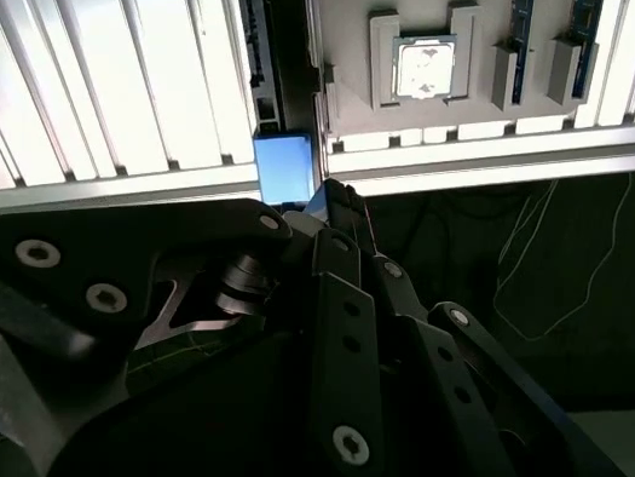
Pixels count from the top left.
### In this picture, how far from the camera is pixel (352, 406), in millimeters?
~71 millimeters

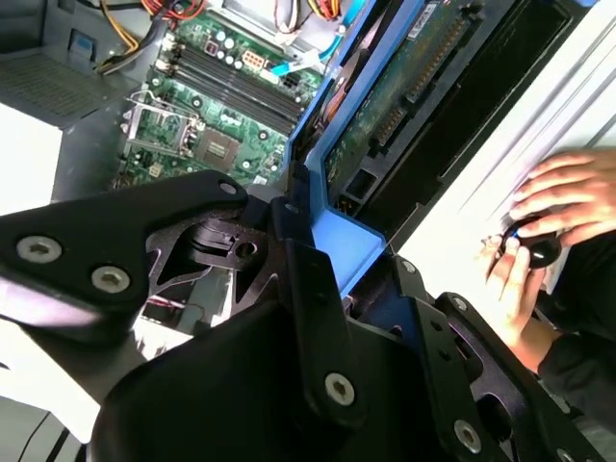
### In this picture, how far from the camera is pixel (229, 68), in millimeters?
~366 millimeters

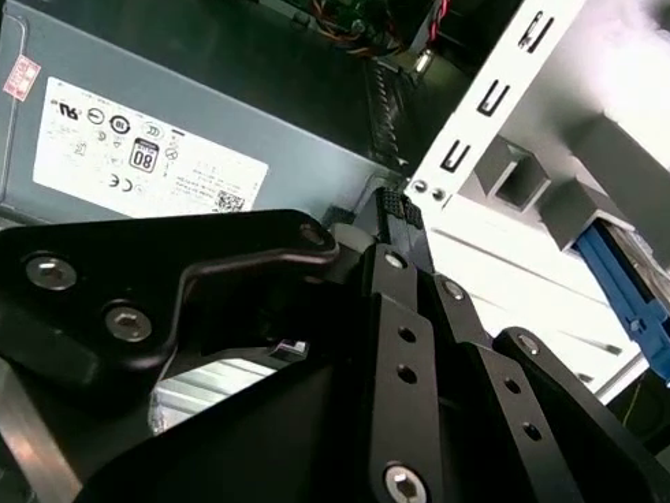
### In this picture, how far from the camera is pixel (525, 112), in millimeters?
~343 millimeters

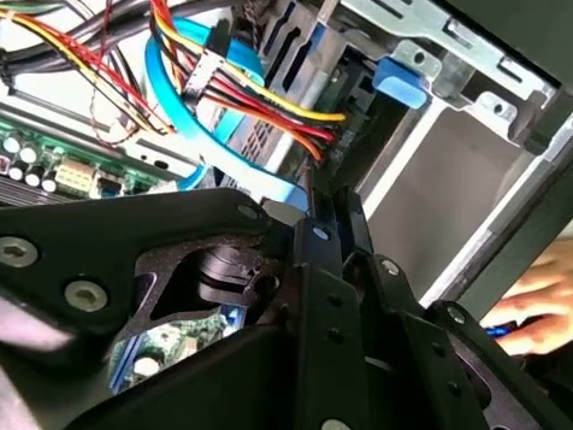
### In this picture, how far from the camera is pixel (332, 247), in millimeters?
~118 millimeters

